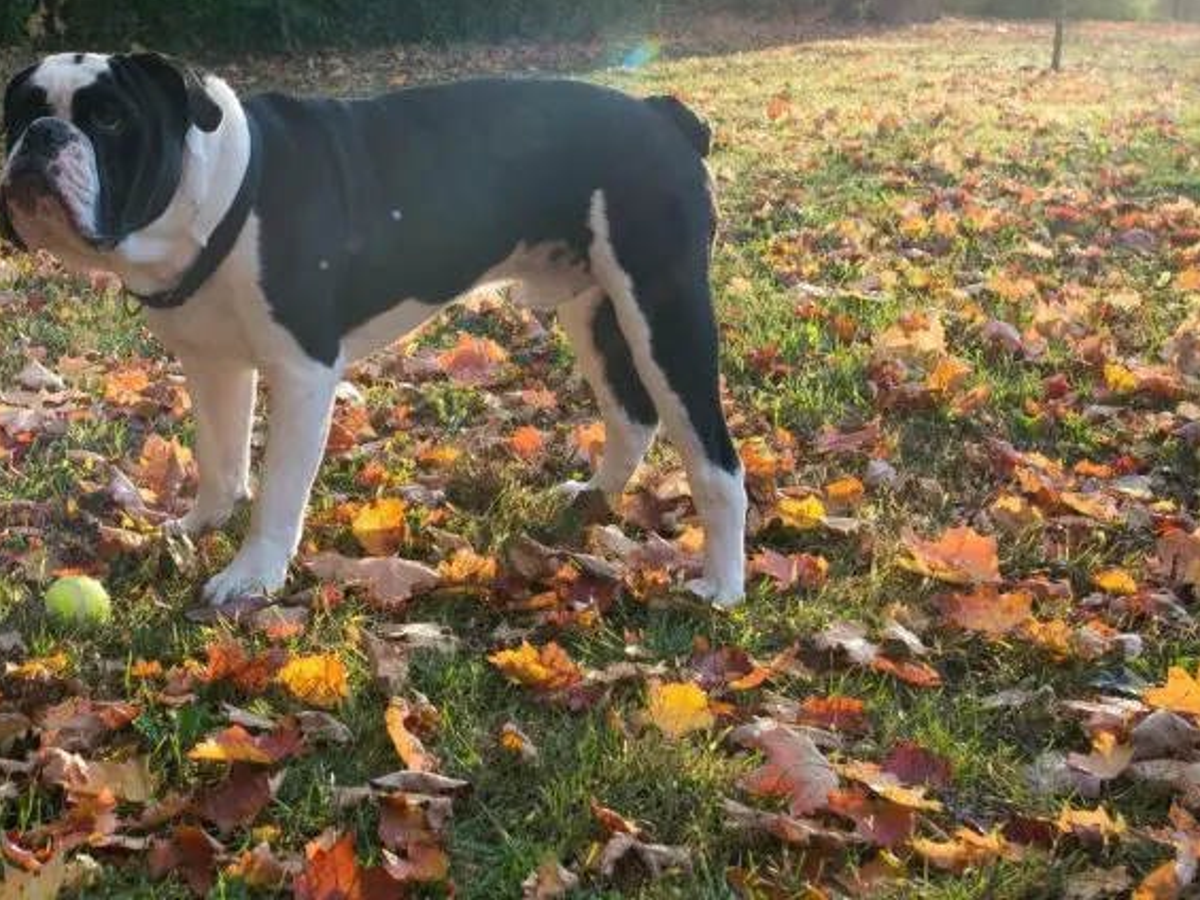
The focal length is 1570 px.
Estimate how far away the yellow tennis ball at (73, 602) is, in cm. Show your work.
Endpoints: (42, 599), (112, 599)
True size ≈ 15.8 cm
Size in the image = 112 − 42 = 70 px
Distance = focal length × true size / size in the image = 1570 × 15.8 / 70 = 354.4 cm
